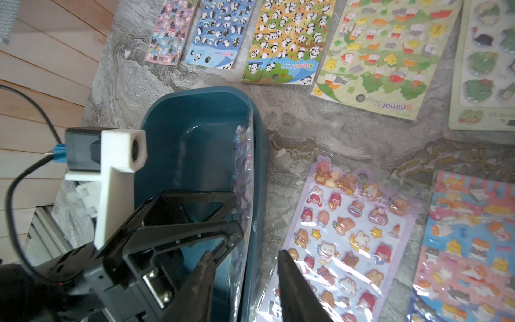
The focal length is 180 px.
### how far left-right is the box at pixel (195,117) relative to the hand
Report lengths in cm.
7.5cm left, approximately.

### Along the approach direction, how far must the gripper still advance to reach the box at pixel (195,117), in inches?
Still 7.3in.

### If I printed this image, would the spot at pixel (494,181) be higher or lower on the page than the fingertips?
The spot at pixel (494,181) is higher in the image.

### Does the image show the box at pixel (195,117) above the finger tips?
Yes.

